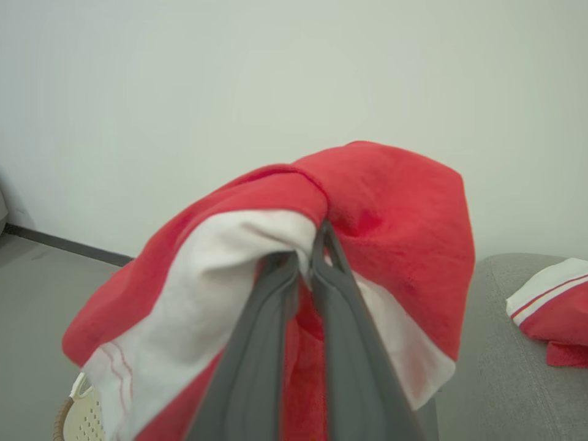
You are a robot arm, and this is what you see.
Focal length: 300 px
1. How far back from the lens is pixel (x=100, y=182)? Reply in plain English.
Somewhere near 769mm.
2. does the camera sit more than 400mm from pixel (x=7, y=403)
yep
3. Can you tell how far pixel (x=342, y=127) is from the camera? Reply in plain English.
Depth: 523mm.
4. What is the distance between the camera and pixel (x=43, y=121)? Reply in plain English.
I'd say 731mm.
5. Depth to pixel (x=178, y=100), please. Reply in plain English.
595mm or so.
6. Check if pixel (x=171, y=170) is closer to camera than pixel (x=461, y=165).
nope
7. Tell me the distance between pixel (x=7, y=403) and pixel (x=43, y=121). Reply in plain English.
They're about 628mm apart.
